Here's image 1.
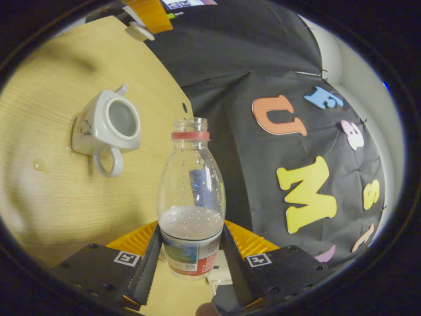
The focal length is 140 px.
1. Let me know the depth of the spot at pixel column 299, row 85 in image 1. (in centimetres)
76.7 cm
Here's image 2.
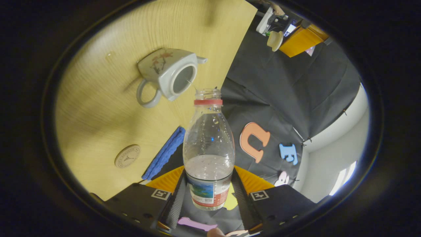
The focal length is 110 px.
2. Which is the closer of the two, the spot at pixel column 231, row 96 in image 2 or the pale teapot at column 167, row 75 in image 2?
The pale teapot at column 167, row 75 in image 2
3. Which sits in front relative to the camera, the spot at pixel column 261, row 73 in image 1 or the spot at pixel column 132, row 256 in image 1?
The spot at pixel column 132, row 256 in image 1
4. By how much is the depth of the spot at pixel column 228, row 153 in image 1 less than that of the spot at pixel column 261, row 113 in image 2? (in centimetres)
22.6 cm
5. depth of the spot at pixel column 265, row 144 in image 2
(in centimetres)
78.9 cm
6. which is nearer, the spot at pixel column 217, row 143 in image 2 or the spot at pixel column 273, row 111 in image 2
The spot at pixel column 217, row 143 in image 2
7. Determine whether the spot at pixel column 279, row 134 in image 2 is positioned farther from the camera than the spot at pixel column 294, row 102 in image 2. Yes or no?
Yes
